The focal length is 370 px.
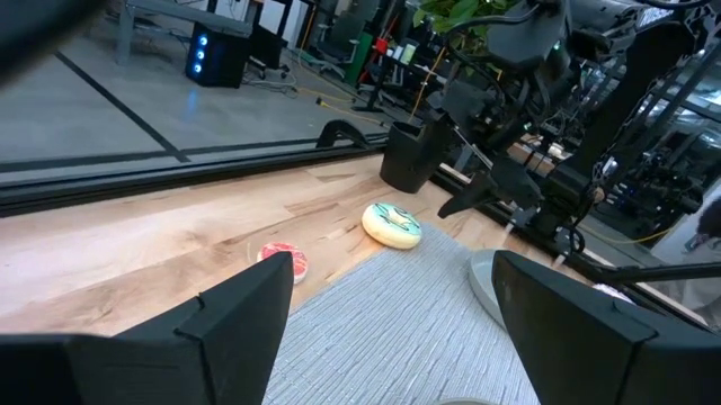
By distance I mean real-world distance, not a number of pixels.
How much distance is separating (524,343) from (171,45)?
525.0cm

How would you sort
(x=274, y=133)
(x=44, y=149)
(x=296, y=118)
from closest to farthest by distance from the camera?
1. (x=44, y=149)
2. (x=274, y=133)
3. (x=296, y=118)

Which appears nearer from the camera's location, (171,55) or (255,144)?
(255,144)

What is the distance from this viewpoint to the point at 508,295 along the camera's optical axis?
96 mm

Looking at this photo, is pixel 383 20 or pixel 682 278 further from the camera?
pixel 383 20

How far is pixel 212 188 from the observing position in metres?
0.444

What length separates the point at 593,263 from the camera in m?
0.718

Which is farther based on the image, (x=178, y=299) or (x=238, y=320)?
(x=178, y=299)

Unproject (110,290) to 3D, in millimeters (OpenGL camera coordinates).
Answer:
(-188, -63, -268)

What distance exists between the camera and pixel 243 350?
0.240 ft

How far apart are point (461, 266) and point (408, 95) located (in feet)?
13.139

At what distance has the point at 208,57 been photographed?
11.204 feet

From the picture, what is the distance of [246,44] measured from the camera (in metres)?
3.594

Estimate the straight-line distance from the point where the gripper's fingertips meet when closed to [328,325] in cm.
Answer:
23.6

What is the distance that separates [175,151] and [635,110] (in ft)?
7.784

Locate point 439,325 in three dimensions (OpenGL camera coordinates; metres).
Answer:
(0.081, -0.128, -0.387)

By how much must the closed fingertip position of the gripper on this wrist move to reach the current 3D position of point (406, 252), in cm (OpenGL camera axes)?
(4.8, -4.5, -38.9)

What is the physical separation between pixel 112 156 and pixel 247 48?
2129 mm

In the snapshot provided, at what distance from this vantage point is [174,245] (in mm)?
335

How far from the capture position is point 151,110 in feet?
8.701

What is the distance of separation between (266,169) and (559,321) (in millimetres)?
510

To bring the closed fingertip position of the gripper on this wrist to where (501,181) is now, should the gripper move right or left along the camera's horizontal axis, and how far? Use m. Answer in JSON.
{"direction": "right", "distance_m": 0.136}

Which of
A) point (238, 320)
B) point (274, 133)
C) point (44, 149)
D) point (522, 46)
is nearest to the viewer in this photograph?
point (238, 320)

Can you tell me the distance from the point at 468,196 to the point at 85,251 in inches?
14.64

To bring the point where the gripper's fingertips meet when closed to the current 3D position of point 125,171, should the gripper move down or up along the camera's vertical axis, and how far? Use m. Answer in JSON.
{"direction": "up", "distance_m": 0.055}

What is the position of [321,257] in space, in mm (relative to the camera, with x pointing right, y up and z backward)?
(-47, -58, -411)

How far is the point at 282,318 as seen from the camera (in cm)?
9.5
